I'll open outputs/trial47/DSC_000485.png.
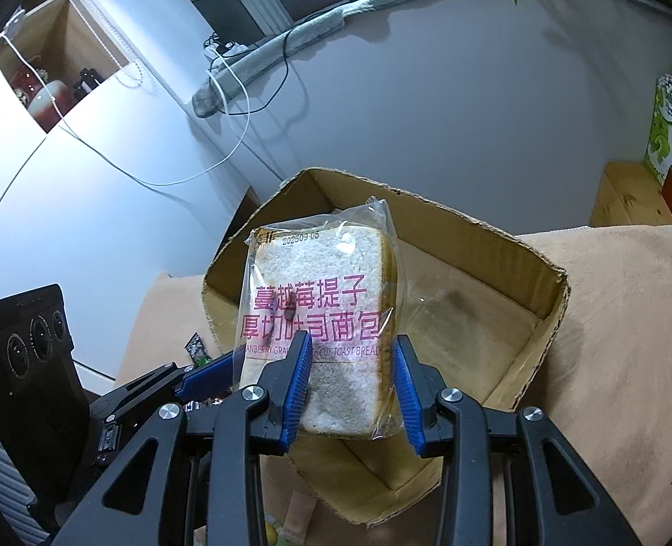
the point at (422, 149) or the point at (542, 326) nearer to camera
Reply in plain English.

Of the point at (422, 149) and the point at (542, 326), the camera is closer to the point at (542, 326).

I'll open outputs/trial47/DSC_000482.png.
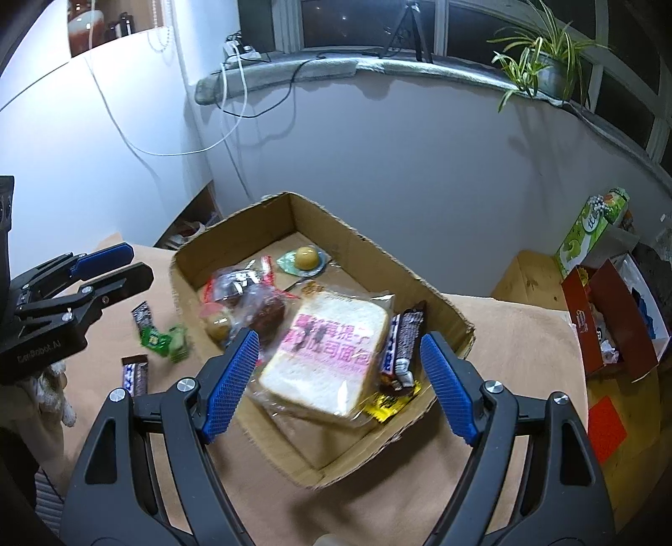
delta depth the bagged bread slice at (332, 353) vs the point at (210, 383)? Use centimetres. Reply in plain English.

With the point at (210, 383) set to zero depth, the bagged bread slice at (332, 353) sits at 11.6 cm.

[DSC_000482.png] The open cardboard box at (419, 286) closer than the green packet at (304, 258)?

yes

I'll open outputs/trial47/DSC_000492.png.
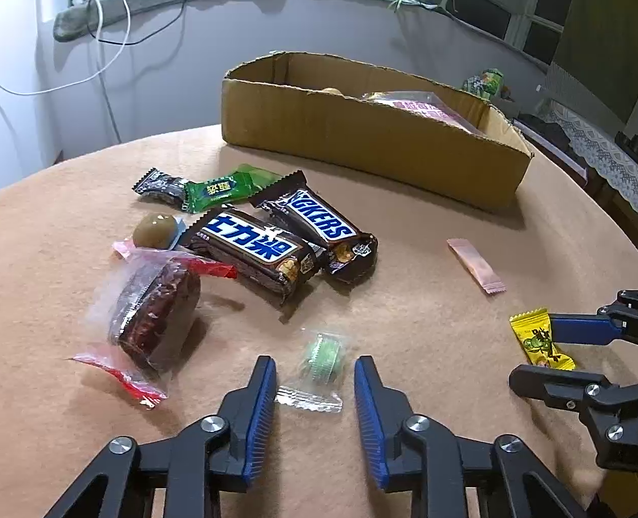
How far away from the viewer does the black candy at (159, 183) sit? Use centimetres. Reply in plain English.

The black candy at (159, 183) lies at roughly 19.2 cm from the camera.

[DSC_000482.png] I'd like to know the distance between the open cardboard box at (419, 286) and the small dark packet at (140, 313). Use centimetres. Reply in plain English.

The small dark packet at (140, 313) lies at a distance from the open cardboard box at (419, 286) of about 32.0 cm.

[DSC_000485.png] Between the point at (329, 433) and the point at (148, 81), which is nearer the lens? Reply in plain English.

Comparing how far the point at (148, 81) and the point at (329, 433) are from the camera, the nearer is the point at (329, 433).

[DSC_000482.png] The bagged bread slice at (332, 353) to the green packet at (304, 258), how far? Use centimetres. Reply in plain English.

The Euclidean distance from the bagged bread slice at (332, 353) to the green packet at (304, 258) measures 12.1 cm.

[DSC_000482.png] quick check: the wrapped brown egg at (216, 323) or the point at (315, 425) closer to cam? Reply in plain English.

For the wrapped brown egg at (216, 323) versus the point at (315, 425), closer to the camera is the point at (315, 425).

